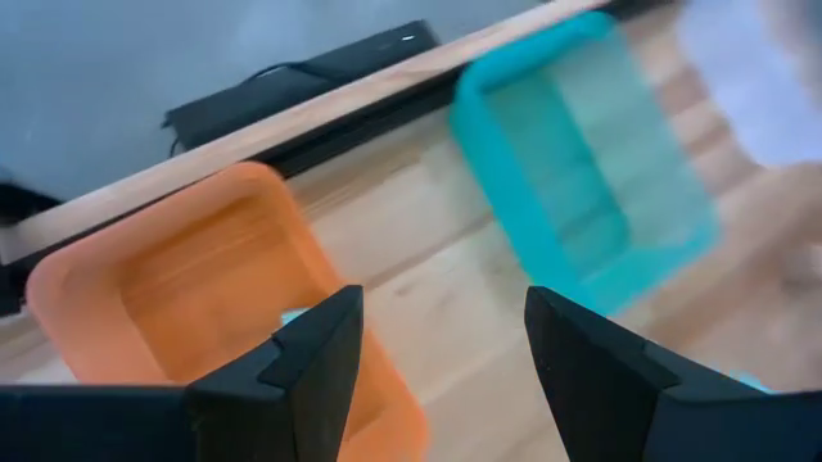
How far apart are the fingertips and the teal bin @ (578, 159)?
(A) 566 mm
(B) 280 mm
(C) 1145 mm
B
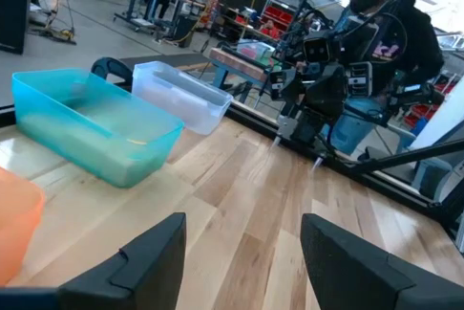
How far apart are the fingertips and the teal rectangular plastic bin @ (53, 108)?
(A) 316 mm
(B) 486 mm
A
